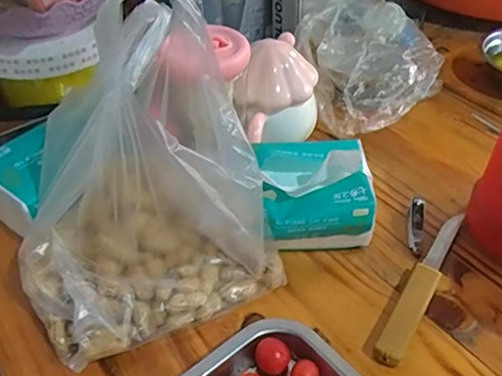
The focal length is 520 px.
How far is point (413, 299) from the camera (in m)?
0.431
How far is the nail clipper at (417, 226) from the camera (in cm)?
49.1
